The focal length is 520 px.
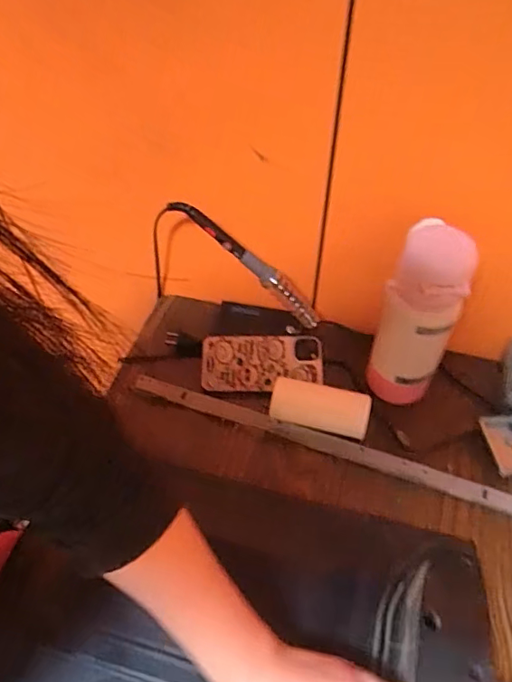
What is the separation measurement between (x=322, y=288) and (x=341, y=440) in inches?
8.77

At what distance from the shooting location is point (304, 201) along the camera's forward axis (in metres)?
0.59

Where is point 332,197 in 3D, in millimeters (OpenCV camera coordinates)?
(82, -154, 559)

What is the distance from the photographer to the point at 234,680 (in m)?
0.36

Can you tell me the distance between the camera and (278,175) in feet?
1.85

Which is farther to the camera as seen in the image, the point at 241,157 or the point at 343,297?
the point at 343,297

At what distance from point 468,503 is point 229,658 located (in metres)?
0.30

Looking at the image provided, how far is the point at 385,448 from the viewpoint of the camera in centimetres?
57.0

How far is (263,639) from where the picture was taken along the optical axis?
367 millimetres

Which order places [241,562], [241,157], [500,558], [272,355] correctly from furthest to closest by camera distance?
[272,355], [241,157], [500,558], [241,562]

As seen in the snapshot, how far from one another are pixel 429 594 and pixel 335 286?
38.3 centimetres

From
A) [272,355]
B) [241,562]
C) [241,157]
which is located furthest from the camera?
[272,355]

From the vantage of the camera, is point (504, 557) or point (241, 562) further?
point (504, 557)

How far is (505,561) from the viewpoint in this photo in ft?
1.66

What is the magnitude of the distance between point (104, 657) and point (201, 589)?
0.468 feet

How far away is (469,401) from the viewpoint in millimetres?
606

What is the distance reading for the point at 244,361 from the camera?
2.103ft

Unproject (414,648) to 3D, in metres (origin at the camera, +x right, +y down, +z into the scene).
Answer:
(0.129, 0.249, 0.422)

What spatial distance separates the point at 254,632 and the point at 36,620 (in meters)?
0.20

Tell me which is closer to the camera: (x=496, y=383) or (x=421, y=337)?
(x=421, y=337)

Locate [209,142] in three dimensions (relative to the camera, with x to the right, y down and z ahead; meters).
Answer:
(-0.052, -0.220, 0.578)

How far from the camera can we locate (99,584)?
17.77 inches

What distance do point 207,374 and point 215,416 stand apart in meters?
0.06
